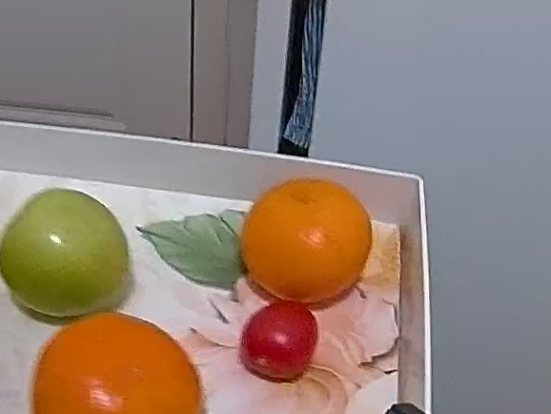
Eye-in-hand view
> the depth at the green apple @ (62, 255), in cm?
approx. 28.3 centimetres
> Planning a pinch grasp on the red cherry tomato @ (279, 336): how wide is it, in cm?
approx. 3.0 centimetres
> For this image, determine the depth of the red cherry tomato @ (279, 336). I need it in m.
approx. 0.274 metres
